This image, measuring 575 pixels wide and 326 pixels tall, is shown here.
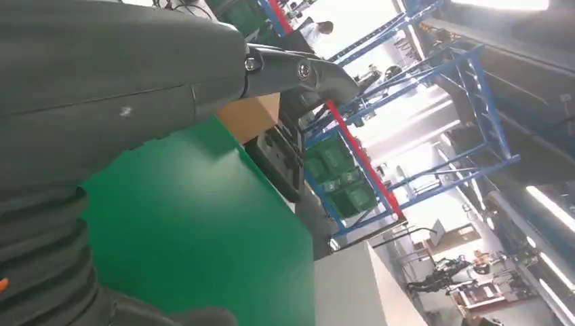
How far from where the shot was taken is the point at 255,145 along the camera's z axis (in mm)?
763

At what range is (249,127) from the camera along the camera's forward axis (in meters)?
0.724
